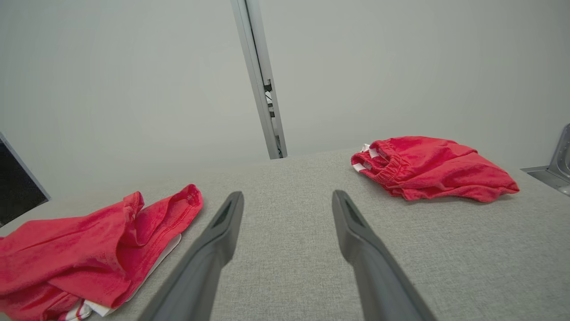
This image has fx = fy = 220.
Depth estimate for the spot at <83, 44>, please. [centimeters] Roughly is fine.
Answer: 64
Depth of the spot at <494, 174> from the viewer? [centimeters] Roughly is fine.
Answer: 26
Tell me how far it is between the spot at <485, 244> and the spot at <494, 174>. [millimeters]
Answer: 100
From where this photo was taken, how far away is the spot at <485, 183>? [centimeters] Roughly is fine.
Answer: 26
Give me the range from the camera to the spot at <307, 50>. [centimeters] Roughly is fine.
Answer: 64
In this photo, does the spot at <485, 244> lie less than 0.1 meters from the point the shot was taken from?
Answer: nope
